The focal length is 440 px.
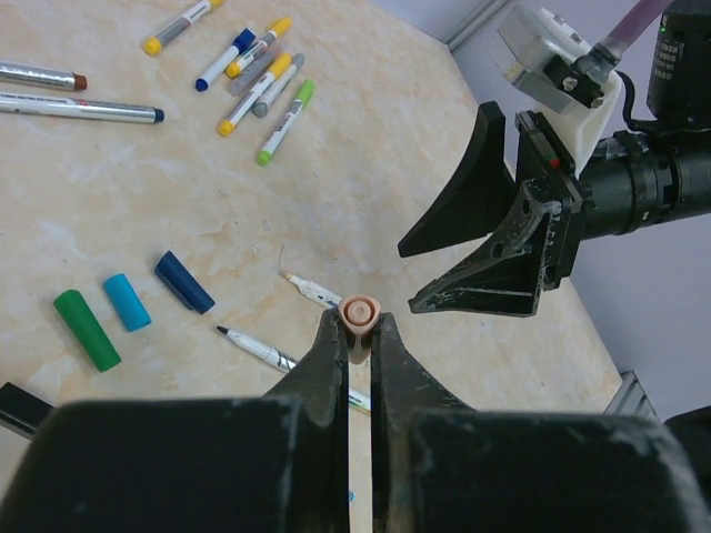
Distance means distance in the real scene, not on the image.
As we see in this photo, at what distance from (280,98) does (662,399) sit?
2.553 ft

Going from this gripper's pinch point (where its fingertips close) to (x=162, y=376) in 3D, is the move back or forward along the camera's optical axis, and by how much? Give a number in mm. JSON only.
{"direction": "forward", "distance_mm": 82}

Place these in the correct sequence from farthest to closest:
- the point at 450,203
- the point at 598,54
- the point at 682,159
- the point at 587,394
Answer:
the point at 587,394
the point at 450,203
the point at 682,159
the point at 598,54

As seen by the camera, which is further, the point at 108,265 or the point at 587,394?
the point at 587,394

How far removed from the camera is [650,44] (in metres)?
0.689

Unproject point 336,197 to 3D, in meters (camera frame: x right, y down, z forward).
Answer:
(-0.023, -0.065, 0.402)

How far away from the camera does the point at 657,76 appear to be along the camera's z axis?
0.227m

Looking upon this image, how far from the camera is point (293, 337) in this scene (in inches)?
11.90

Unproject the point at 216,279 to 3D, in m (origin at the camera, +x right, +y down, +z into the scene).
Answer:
(-0.094, 0.008, 0.280)

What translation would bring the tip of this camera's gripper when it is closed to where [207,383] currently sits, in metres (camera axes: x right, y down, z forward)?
(-0.089, 0.047, 0.098)

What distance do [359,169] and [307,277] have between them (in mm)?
162

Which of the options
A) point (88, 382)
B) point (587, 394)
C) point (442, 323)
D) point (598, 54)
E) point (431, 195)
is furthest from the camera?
point (587, 394)

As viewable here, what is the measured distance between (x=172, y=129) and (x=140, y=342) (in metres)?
0.159

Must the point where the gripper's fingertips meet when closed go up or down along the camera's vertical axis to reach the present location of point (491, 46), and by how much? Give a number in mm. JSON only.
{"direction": "up", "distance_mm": 126}

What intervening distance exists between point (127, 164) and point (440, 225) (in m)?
0.211

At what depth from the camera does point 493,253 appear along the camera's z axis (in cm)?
24.6

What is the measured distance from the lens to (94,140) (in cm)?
26.3

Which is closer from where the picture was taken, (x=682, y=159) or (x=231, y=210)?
(x=682, y=159)

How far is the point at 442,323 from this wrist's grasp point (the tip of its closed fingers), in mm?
296

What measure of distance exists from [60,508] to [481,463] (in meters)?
0.030

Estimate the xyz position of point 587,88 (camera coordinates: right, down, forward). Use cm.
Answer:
(10.0, -7.9, 19.0)

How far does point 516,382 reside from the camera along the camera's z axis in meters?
0.481

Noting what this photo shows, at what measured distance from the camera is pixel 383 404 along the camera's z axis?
0.244 feet

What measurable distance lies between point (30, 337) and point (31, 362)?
0.48 inches

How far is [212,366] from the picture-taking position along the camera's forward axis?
0.830ft

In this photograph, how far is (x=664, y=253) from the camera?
0.707 metres

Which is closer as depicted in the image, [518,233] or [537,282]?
[518,233]
